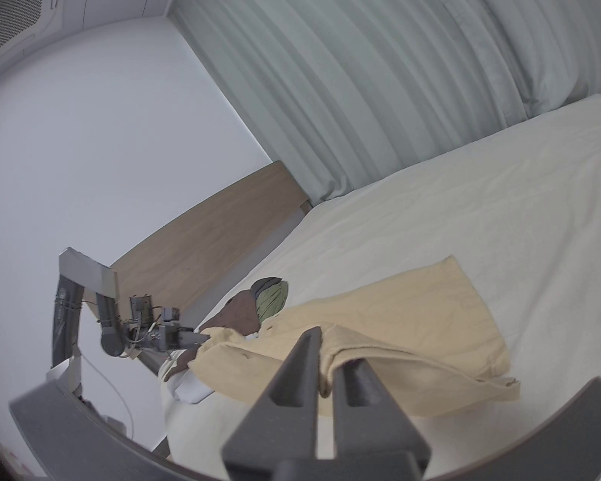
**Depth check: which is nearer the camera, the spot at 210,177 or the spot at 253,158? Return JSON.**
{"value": "spot at 210,177"}

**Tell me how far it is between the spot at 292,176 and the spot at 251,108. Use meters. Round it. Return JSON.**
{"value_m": 0.6}

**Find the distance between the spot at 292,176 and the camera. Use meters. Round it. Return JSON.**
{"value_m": 1.5}

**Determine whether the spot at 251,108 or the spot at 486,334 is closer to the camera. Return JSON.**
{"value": "spot at 486,334"}

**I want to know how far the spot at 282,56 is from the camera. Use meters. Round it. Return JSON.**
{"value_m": 0.9}

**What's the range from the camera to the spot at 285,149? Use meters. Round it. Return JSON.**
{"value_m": 1.3}

